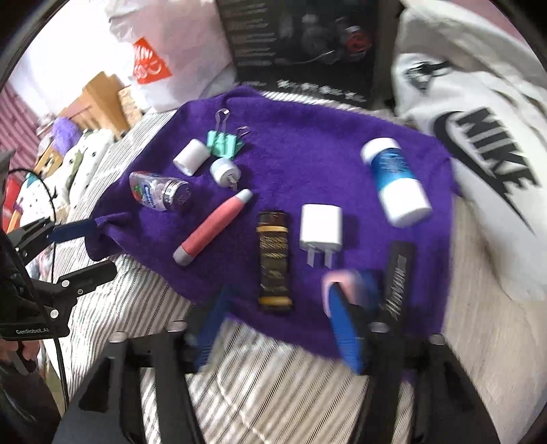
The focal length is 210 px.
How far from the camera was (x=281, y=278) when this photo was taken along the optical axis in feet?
0.494

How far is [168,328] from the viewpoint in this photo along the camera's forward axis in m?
0.068

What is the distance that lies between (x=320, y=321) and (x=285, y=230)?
0.075m

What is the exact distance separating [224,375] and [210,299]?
0.319ft

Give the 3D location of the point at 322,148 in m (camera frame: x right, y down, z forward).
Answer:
(0.046, -0.088, 0.204)

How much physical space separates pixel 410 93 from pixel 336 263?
0.210 meters

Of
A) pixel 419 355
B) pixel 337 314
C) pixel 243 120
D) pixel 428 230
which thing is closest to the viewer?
pixel 419 355

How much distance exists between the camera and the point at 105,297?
0.593 ft

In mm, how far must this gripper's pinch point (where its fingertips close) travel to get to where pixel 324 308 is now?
42

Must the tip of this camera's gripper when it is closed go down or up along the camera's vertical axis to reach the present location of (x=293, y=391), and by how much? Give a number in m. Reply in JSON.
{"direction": "down", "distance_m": 0.084}

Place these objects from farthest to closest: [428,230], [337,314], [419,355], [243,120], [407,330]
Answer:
[243,120] > [428,230] > [407,330] > [337,314] > [419,355]

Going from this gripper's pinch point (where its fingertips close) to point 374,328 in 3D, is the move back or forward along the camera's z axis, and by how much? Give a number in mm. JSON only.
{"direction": "back", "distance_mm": 57}

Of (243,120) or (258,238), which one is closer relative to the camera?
(258,238)

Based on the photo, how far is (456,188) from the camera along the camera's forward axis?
16.0 cm

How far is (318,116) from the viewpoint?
196mm

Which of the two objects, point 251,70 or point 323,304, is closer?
point 323,304

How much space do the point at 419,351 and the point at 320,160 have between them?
0.184 m

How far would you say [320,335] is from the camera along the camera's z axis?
112mm

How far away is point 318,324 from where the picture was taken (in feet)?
0.461

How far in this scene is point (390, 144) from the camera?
0.155 metres

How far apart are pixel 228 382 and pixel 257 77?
378 mm

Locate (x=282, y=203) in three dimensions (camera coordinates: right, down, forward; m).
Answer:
(0.004, -0.026, 0.186)

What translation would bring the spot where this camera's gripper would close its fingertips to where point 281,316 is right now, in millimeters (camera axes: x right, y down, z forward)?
(1, 26, 18)

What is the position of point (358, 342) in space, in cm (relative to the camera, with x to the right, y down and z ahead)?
(2.9, 4.0, 6.5)

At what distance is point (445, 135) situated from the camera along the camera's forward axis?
0.140 meters

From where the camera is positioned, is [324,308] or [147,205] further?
[147,205]

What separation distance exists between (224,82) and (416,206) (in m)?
0.331
